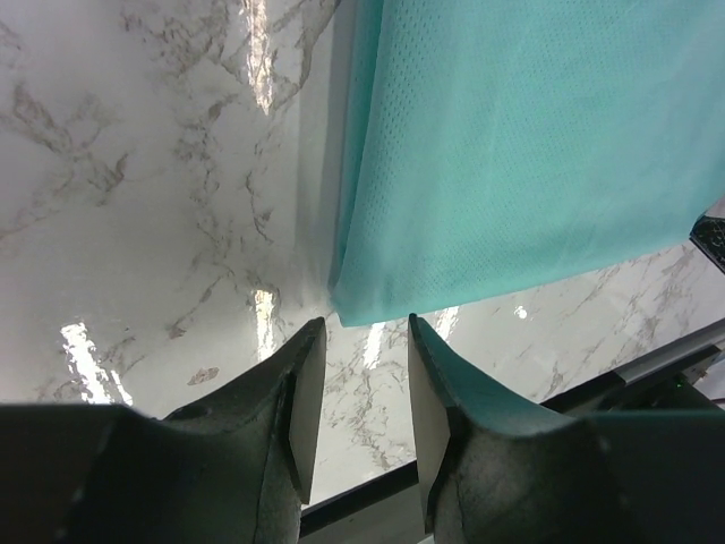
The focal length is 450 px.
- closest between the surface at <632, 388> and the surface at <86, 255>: surface at <86, 255>
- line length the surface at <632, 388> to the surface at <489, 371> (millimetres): 241
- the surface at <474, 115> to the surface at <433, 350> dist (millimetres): 71
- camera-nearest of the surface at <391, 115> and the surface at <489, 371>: surface at <391, 115>
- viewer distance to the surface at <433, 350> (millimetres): 112
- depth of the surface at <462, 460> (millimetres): 62
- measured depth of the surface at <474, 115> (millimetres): 131
